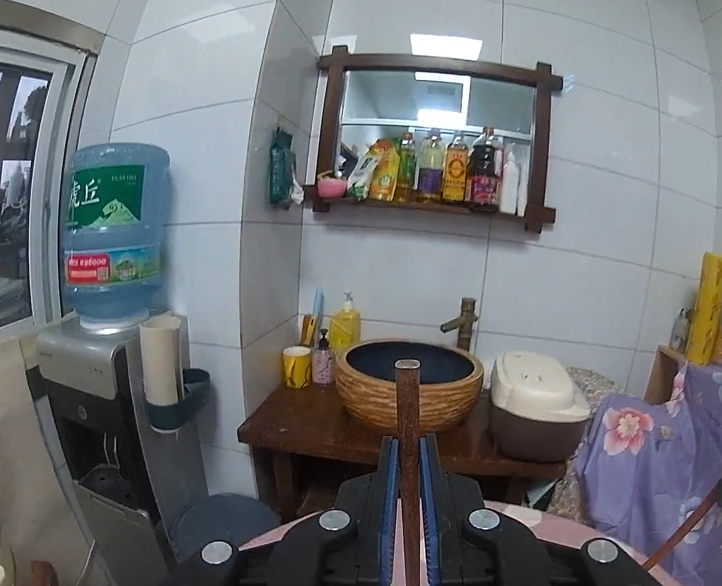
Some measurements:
The point at (177, 462) lies at roughly 83 cm from the camera.
The estimated depth of the point at (218, 268) from the camera is 86 cm.
Measured from the camera, the farther of the point at (309, 473) and the point at (138, 273) is the point at (309, 473).
Along the camera's viewing axis, the point at (282, 496) is 88 cm out.
